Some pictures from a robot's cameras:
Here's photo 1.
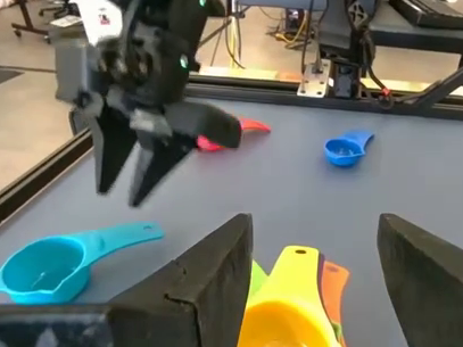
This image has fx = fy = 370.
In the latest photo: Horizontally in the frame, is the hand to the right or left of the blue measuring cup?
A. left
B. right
B. right

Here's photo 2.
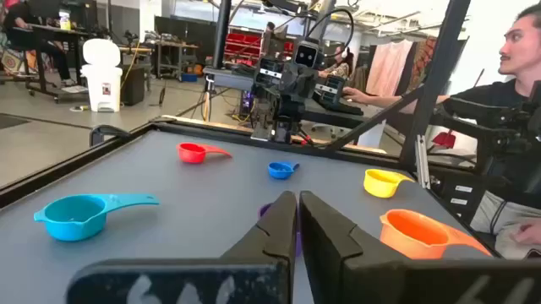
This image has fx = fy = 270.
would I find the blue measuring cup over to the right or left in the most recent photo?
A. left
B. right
A. left

